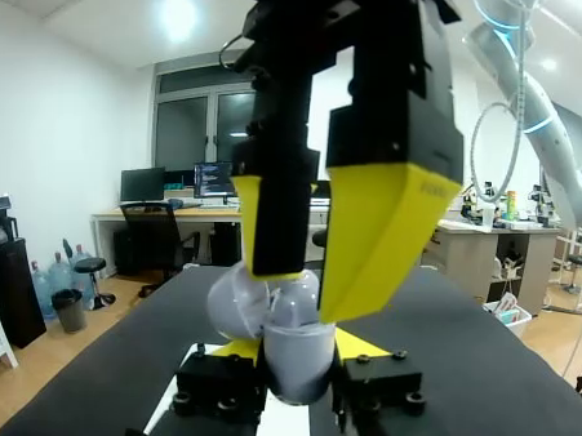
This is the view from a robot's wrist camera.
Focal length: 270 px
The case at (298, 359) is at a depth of 7 cm.
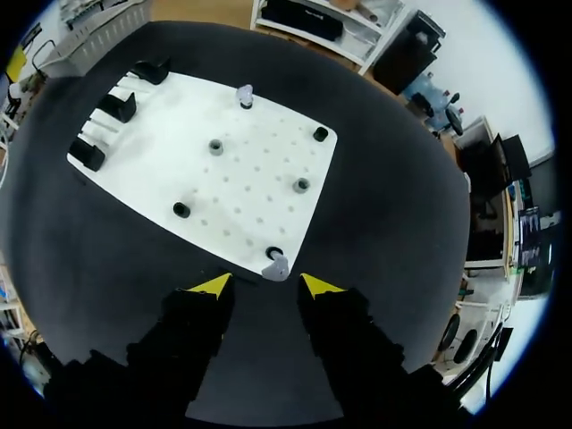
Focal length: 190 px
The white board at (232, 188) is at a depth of 15 cm.
